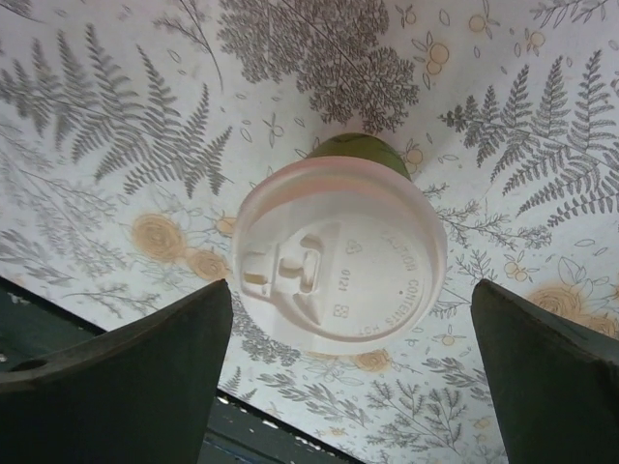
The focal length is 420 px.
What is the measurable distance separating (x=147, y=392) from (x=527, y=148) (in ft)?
0.779

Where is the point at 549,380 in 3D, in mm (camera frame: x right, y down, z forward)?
(52, 32, 84)

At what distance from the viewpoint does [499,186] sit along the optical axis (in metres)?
0.253

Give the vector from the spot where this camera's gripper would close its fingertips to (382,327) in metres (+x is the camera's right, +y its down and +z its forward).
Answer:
(0.015, 0.019, 0.022)

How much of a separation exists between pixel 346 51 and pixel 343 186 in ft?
0.400

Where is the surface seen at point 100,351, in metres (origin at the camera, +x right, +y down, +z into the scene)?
(-0.042, 0.024, 0.089)

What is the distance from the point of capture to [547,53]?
21.6cm

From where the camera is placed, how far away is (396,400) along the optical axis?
13.94 inches

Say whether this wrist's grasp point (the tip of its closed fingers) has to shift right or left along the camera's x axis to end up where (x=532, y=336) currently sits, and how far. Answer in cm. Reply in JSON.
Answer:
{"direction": "right", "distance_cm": 3.7}

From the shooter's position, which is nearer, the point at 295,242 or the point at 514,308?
the point at 514,308

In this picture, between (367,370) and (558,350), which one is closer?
(558,350)

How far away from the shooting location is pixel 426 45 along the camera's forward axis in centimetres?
22.6

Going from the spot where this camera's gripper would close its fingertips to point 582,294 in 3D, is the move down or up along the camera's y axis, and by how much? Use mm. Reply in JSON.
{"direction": "down", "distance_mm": 24}

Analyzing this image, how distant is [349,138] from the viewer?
246mm

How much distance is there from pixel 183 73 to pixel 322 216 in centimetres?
16.1

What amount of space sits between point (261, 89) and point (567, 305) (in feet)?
0.841

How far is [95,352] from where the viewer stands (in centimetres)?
8.8

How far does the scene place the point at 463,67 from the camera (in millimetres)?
227

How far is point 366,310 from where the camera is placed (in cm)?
16.8

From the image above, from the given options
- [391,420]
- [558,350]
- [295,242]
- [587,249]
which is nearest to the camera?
[558,350]

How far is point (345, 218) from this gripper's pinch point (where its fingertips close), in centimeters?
2.5

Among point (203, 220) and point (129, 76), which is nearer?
point (129, 76)

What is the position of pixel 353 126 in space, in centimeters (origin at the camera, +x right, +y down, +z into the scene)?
(2.7, -6.4, 25.4)

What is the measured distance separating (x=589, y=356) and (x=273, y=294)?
0.117 m

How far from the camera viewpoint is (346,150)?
8.83 inches

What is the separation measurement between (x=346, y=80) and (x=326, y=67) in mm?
14

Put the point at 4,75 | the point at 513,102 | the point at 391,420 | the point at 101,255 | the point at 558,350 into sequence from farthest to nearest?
1. the point at 391,420
2. the point at 101,255
3. the point at 4,75
4. the point at 513,102
5. the point at 558,350
